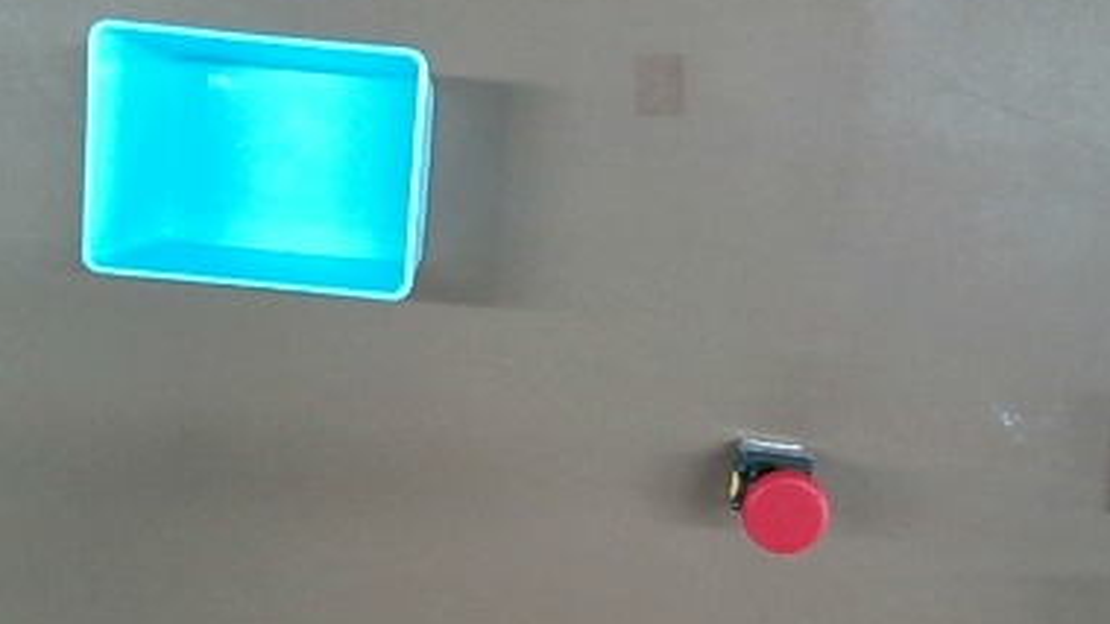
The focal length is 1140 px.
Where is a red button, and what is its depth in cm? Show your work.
Location: (786, 505)
Endpoints: (742, 511), (830, 511)
Size in the image = 830 - 742 = 88 px
Physical size: about 4.0 cm
Depth = focal length * physical size / size in the image = 1140 * 4.0 / 88 = 51.8 cm
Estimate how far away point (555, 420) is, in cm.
57.8
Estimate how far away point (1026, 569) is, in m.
0.594
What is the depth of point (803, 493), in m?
0.508
